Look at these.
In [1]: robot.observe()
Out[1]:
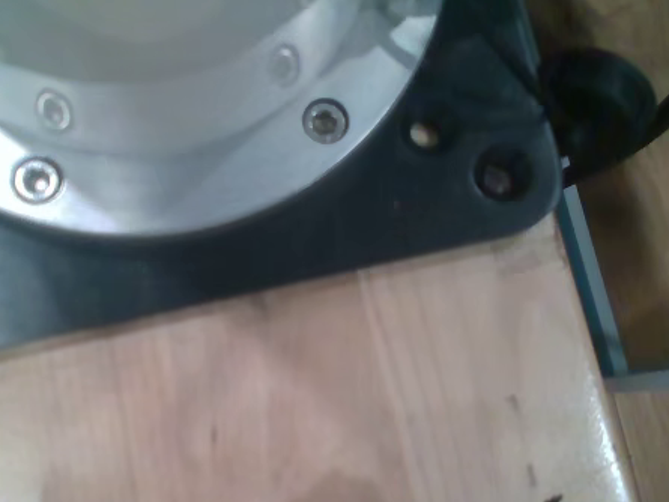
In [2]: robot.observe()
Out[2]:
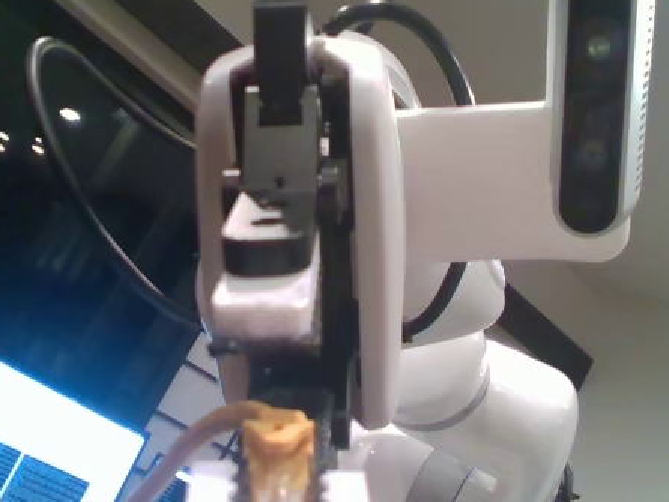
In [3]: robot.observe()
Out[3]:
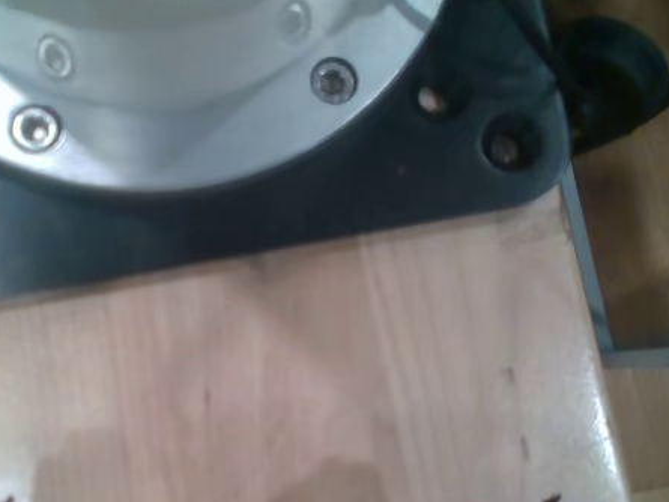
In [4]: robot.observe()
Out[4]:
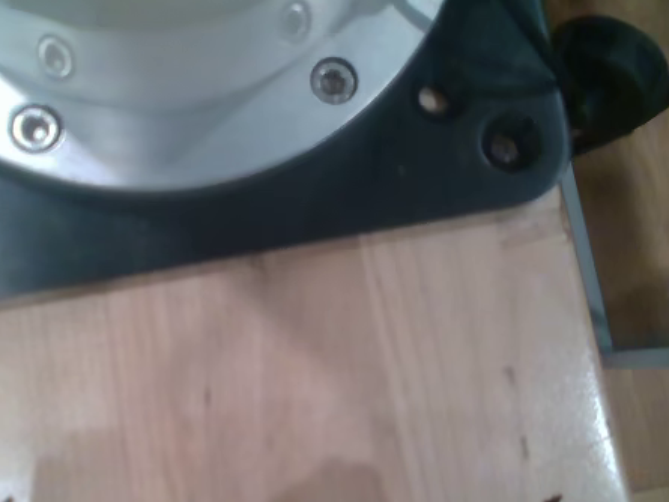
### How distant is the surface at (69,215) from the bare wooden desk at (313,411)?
About 58 mm

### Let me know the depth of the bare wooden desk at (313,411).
About 173 mm

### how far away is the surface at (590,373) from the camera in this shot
About 179 mm

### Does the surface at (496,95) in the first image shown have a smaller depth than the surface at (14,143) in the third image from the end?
Yes

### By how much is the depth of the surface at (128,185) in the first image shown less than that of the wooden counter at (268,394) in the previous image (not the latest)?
26 mm

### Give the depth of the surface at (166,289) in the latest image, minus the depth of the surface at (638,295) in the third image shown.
-683 mm

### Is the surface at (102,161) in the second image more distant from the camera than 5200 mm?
No

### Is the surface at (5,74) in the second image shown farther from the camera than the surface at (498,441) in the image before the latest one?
Yes

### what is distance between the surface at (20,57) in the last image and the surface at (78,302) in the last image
About 66 mm

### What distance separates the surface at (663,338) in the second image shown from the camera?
About 2844 mm

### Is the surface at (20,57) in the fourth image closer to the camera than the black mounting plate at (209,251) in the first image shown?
Yes

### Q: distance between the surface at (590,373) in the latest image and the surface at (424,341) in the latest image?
About 33 mm

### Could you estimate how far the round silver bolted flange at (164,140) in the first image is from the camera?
About 128 mm

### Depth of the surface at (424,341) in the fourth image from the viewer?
About 177 mm

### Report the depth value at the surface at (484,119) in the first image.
About 178 mm

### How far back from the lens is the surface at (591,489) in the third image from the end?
About 2701 mm

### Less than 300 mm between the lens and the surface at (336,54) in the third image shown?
Yes

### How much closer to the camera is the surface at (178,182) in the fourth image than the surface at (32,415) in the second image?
1776 mm

